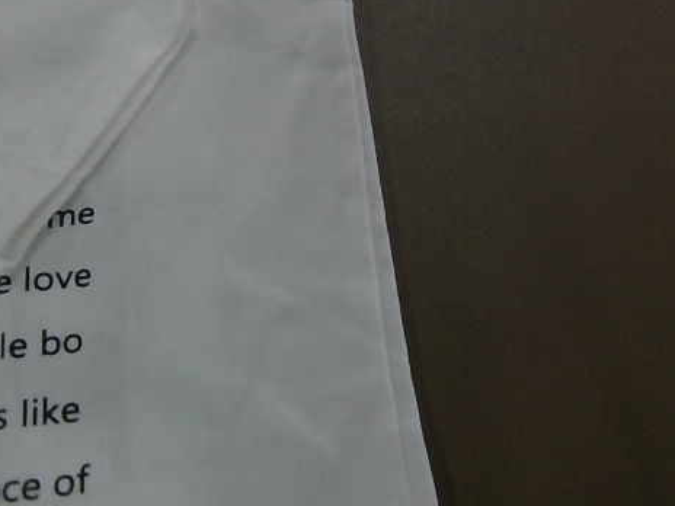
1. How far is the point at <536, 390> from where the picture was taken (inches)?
Looks like 8.5 inches.
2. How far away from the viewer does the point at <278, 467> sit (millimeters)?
Estimated at 210 millimeters.
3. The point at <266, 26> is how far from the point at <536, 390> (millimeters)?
I get 162 millimeters.
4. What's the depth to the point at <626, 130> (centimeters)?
Its depth is about 24.2 centimeters.
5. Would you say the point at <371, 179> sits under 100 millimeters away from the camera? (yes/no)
no
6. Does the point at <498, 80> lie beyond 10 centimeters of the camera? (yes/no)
yes
